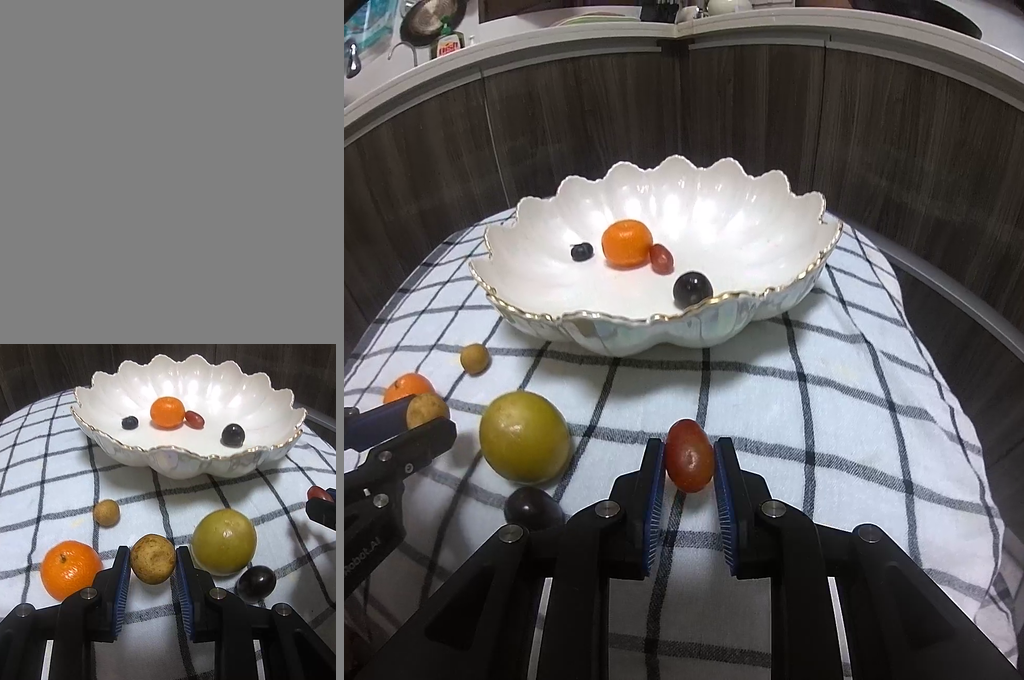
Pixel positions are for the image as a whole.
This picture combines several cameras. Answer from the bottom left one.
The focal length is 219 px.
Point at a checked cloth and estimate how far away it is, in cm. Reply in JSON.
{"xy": [20, 483], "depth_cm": 23.0}
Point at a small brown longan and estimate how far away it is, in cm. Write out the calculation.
Position in the image: (106, 512)
Edges: (106, 498), (106, 527)
Apparent span = 527 - 498 = 29 px
True span ~ 2.5 cm
Distance from the camera = focal length * true span / apparent span = 219 * 2.5 / 29 = 18.9 cm
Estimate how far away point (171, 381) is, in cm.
33.4
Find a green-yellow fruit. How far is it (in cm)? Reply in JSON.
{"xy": [224, 540], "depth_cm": 13.2}
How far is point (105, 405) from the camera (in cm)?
28.3
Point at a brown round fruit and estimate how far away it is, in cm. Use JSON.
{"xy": [152, 558], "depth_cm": 10.7}
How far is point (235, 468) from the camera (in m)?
0.169
